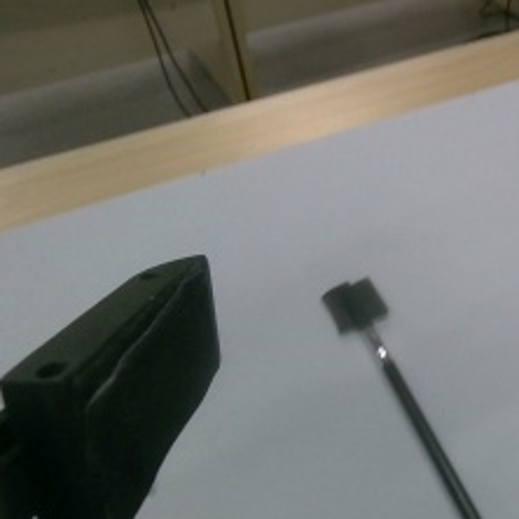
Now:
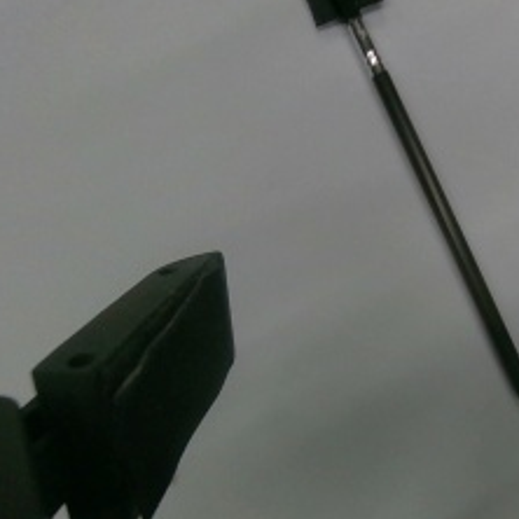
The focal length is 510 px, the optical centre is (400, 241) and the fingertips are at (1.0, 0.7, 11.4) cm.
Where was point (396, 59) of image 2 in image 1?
[399, 351]
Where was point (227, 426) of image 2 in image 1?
out of view
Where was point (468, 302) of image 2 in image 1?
out of view
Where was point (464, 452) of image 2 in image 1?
out of view
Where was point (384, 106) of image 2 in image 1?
[391, 386]
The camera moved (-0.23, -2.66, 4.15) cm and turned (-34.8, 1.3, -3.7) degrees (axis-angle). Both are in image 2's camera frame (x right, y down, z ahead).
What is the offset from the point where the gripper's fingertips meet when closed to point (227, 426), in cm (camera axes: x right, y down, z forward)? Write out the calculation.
In image 1: out of view, so can't triangulate
Depth: about 15.3 cm
Right of the camera = (x - centre x) * depth / focal length = (227 - 400) * 15.3 / 510 = -5.2 cm
Down from the camera = (y - centre y) * depth / focal length = (426 - 241) * 15.3 / 510 = 5.5 cm
Offset = (right, down, depth) - fingertips = (-5.2, 5.5, 15.3) - (1.0, 0.7, 11.4) = (-6.2, 4.8, 3.9) cm
Would the fingertips close on that exact spot? no
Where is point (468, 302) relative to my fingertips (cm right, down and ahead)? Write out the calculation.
In image 1: out of view, so can't triangulate
Depth: about 16.3 cm
Right of the camera = (x - centre x) * depth / focal length = (468 - 400) * 16.3 / 510 = 2.2 cm
Down from the camera = (y - centre y) * depth / focal length = (302 - 241) * 16.3 / 510 = 1.9 cm
Offset = (right, down, depth) - fingertips = (2.2, 1.9, 16.3) - (1.0, 0.7, 11.4) = (1.2, 1.2, 4.9) cm
Would the fingertips close on that exact spot? no
